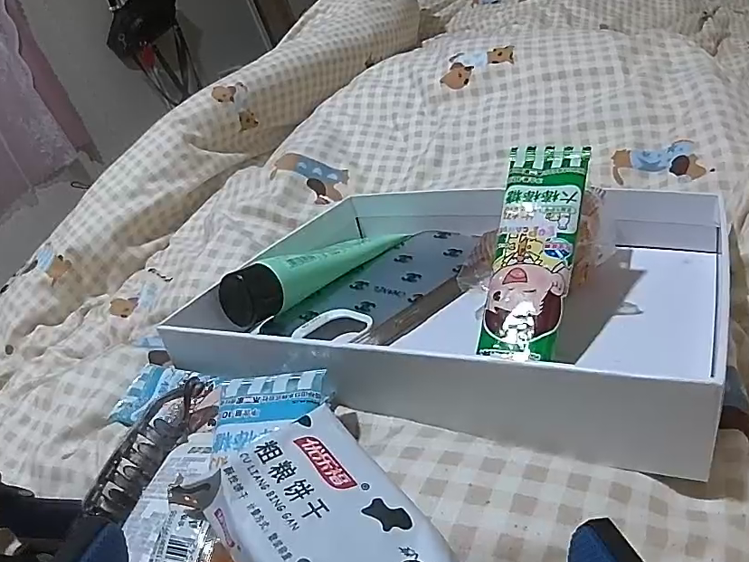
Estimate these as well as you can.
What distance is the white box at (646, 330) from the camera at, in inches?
9.1in.
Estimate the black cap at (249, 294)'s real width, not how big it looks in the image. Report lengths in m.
0.036m.
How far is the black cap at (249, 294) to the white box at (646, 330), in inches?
8.1in.
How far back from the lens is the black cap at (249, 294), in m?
0.301m.
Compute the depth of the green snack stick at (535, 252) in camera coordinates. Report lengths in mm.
232mm.
